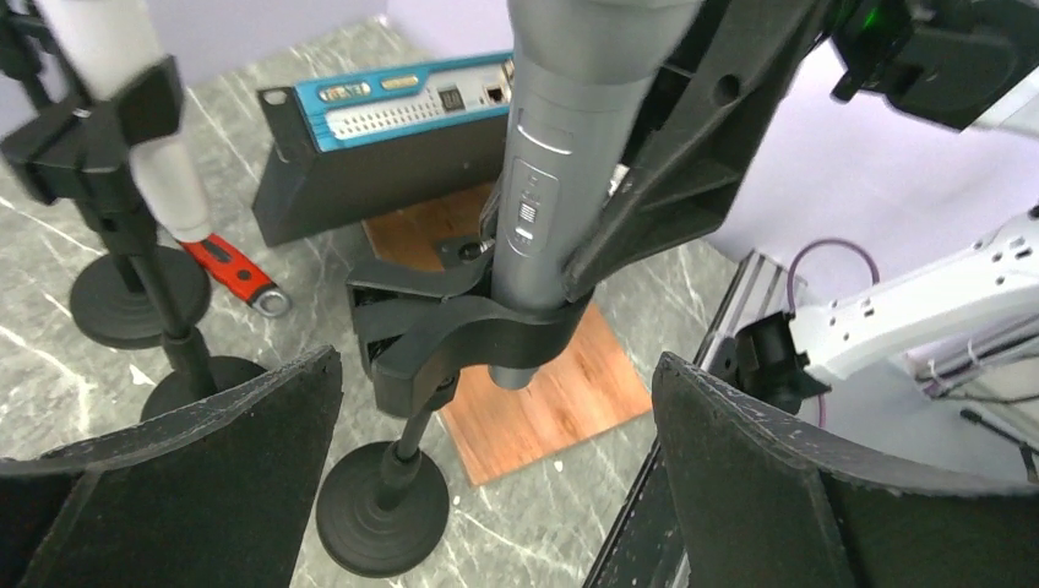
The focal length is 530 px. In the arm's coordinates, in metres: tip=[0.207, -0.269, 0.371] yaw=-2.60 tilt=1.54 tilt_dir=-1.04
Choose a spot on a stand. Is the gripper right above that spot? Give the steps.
Stand: pixel (358, 533)
Spot straight below the gripper: (387, 577)
Offset right in the image ≈ -0.029 m
Offset up in the image ≈ 0.028 m
Image right, in the arm's axes = (cos(yaw), sin(yaw)) = (cos(-2.60), sin(-2.60)) = (-0.857, -0.516)
Image up, in the arm's axes = (-sin(yaw), cos(yaw)) = (0.516, -0.857)
Move = offset right × image right + offset up × image up = -0.029 × (-0.857, -0.516) + 0.028 × (0.516, -0.857) = (0.039, -0.009) m
Target = tip + move = (0.207, -0.269) + (0.039, -0.009) = (0.246, -0.278) m
Distance to move = √(0.039² + (-0.009)²) = 0.040 m
Lined up (within 0.02 m)? 0.040 ≥ 0.02, so no
